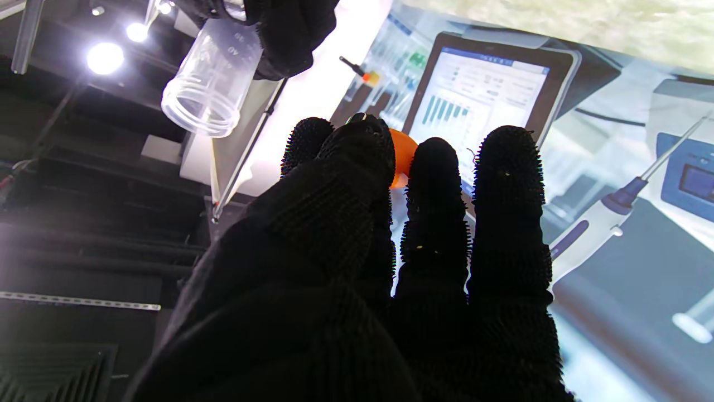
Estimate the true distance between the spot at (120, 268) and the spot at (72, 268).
about 0.27 m
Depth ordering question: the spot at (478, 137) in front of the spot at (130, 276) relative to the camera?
yes
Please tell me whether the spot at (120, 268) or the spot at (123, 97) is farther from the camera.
the spot at (123, 97)
